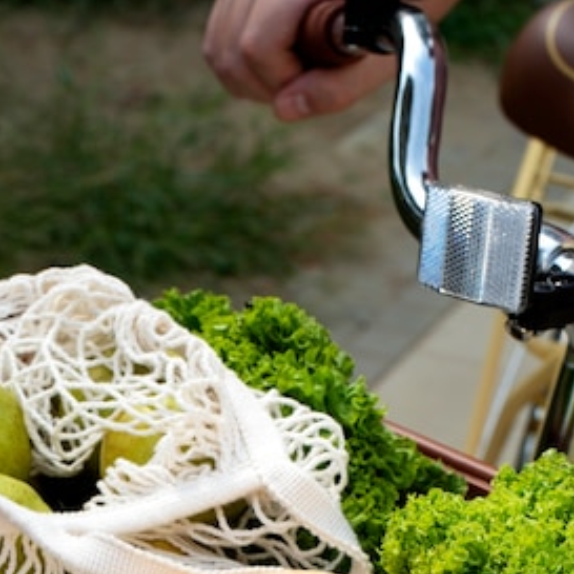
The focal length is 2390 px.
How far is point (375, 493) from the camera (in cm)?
112.1
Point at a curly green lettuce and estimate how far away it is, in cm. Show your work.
Pixel: (322, 390)
Edges: (173, 289), (411, 493)
Apparent size = sqrt((411 - 173)^2 + (493 - 289)^2) = 313 px
True size: about 15.1 cm
Depth = focal length * true size / apparent size = 2390 * 15.1 / 313 = 115.3 cm
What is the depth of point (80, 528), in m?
1.04
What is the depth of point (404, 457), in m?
1.15
